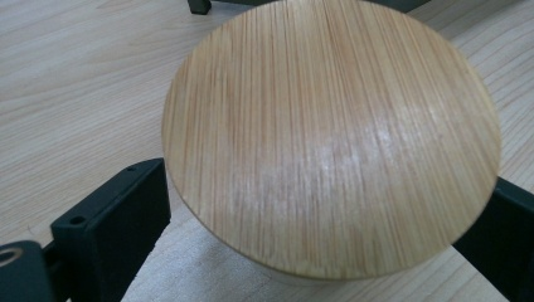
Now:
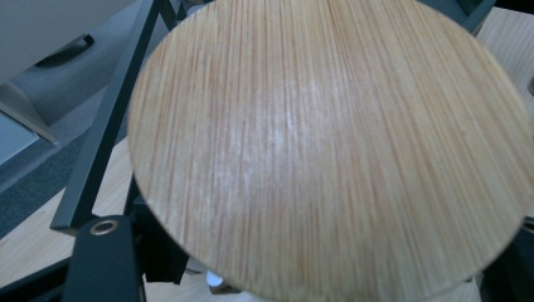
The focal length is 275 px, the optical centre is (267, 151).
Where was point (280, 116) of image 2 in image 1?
moved
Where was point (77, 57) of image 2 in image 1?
out of view
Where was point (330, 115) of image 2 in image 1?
moved
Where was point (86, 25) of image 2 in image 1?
out of view
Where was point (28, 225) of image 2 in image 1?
out of view
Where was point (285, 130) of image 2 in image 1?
moved
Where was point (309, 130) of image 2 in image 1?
moved
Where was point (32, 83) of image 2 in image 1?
out of view
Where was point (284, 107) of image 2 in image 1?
moved
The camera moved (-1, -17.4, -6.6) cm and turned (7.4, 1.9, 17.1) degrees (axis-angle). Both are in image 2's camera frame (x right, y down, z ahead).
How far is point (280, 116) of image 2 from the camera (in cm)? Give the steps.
In image 1: it moved, so can't triangulate
Estimated depth: about 6.1 cm
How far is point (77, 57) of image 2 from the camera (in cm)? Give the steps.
In image 1: out of view, so can't triangulate
Estimated depth: about 185.1 cm
